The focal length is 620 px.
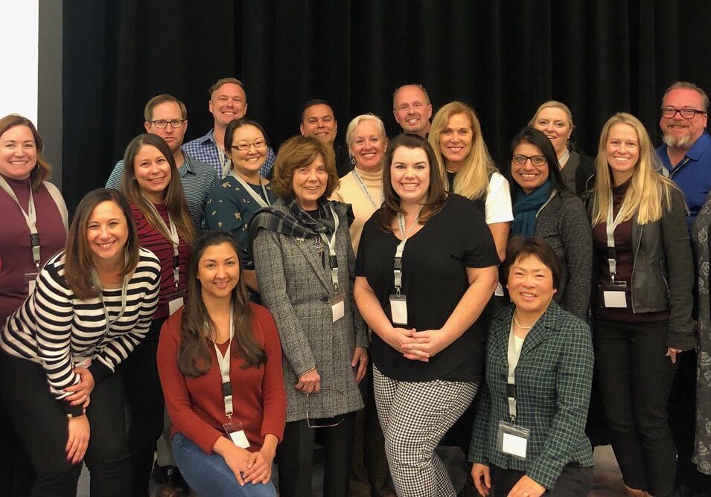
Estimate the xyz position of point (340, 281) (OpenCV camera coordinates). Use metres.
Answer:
(-0.06, 0.13, 2.38)

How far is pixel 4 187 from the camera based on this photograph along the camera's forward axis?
2484mm

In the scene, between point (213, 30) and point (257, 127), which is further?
point (213, 30)

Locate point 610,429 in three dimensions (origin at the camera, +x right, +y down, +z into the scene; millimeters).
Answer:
(1086, 773, 2637)

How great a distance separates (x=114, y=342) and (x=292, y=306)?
674 millimetres

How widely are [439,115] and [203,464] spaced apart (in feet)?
5.38

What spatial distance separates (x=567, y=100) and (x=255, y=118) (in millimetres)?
2020

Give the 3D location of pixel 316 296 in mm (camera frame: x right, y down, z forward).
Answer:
(-147, 179, 2311)

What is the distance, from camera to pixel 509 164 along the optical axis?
2666 millimetres

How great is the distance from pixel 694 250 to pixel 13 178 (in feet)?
9.25

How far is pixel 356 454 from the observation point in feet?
9.00

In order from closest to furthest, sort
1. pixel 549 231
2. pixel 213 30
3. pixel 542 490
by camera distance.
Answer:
pixel 542 490 → pixel 549 231 → pixel 213 30

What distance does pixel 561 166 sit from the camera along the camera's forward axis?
122 inches

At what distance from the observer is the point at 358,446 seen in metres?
2.76

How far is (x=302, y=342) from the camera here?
7.34 ft

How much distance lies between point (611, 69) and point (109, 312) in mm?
3418

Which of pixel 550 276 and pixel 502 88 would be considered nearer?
pixel 550 276

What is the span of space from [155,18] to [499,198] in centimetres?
239

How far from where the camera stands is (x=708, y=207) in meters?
2.54

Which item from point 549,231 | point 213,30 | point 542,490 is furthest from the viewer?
point 213,30

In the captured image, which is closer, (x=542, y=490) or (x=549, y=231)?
(x=542, y=490)

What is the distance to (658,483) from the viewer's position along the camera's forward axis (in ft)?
8.34

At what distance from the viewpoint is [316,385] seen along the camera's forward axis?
226 centimetres
